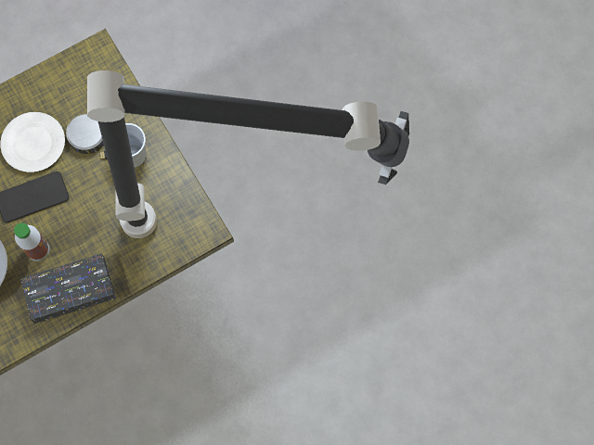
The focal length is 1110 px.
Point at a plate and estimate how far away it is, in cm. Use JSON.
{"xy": [32, 142], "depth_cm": 243.4}
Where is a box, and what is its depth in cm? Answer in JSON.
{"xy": [68, 288], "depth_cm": 230.2}
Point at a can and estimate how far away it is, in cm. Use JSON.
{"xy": [84, 134], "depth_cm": 240.5}
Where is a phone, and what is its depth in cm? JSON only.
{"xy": [32, 197], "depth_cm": 239.2}
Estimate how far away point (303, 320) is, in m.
3.203
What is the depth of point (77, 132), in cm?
240.7
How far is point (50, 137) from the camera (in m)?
2.437
